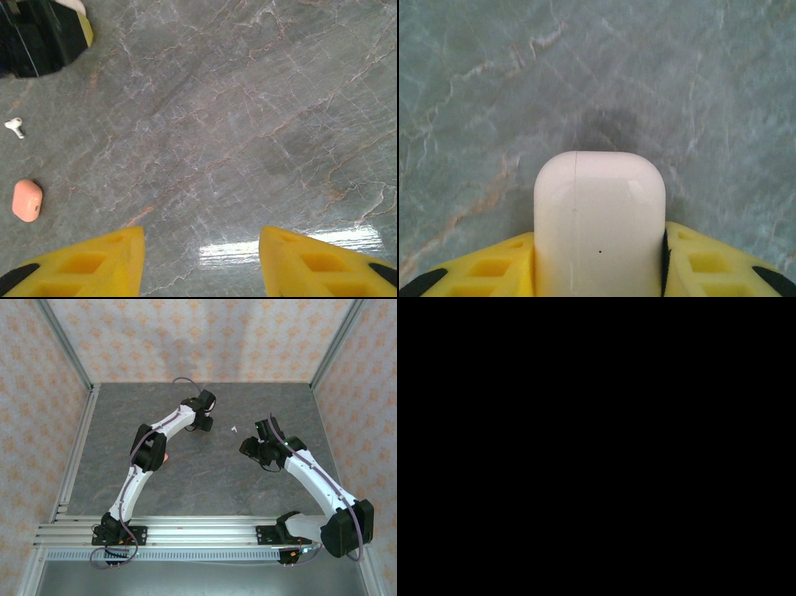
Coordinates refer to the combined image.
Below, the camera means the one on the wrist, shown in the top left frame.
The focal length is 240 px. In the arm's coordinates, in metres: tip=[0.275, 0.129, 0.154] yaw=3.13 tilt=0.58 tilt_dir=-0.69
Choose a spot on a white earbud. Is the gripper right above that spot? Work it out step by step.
White earbud: at (14, 127)
Where the gripper would land: (271, 171)
Gap right in the picture: about -0.369 m
Gap up in the picture: about 0.037 m
Picture right, in the arm's axes = (cos(yaw), sin(yaw)) = (cos(3.13), sin(3.13)) = (-1.000, 0.012)
Picture up, in the arm's axes = (-sin(yaw), cos(yaw)) = (-0.012, -1.000)
Move = gap right * picture right + gap up * picture up = -0.369 * (-1.000, 0.012) + 0.037 * (-0.012, -1.000) = (0.369, -0.041) m
Goal = tip + move = (0.275, 0.129) + (0.369, -0.041) = (0.644, 0.088) m
Length of the move = sqrt(0.369^2 + (-0.041)^2) = 0.371 m
Lined up (within 0.02 m)? 0.371 >= 0.02, so no
